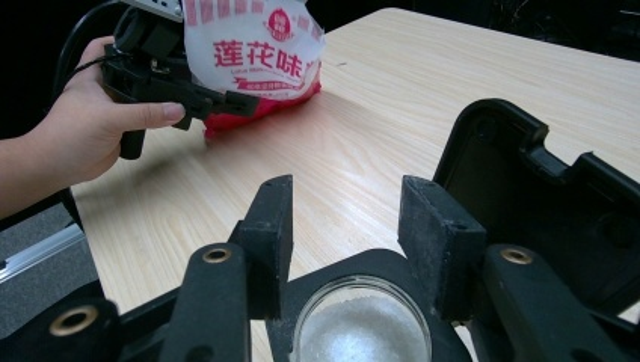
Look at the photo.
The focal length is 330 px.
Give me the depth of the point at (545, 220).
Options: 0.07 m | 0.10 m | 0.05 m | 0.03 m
0.10 m

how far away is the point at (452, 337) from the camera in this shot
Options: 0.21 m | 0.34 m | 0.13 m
0.13 m

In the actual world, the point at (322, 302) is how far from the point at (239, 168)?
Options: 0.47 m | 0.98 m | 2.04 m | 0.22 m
0.22 m

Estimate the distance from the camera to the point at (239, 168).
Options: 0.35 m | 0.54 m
0.35 m

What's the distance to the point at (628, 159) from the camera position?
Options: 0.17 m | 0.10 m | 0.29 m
0.29 m

